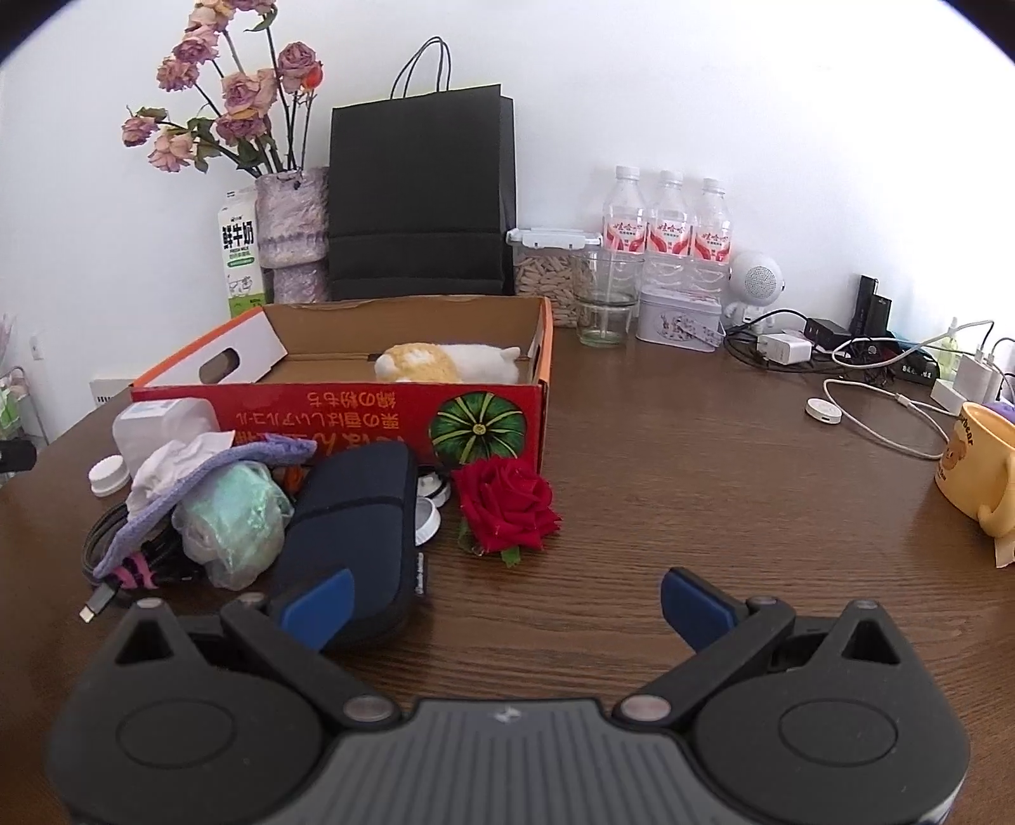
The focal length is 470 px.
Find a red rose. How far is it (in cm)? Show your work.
Pixel: (504, 504)
Opposite edges: (495, 456), (518, 548)
Apparent size = √((518 − 495)² + (548 − 456)²) = 95 px
Real size ≈ 5.3 cm
Distance from the camera = focal length × real size ÷ apparent size = 470 × 5.3 ÷ 95 = 26.2 cm
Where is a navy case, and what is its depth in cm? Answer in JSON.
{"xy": [356, 526], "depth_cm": 21.0}
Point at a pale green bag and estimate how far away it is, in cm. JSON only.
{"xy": [231, 520], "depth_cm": 19.9}
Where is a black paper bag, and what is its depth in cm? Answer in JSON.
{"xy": [419, 197], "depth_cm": 54.3}
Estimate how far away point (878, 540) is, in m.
0.252
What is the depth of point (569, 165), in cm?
58.8
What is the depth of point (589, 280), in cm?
55.5
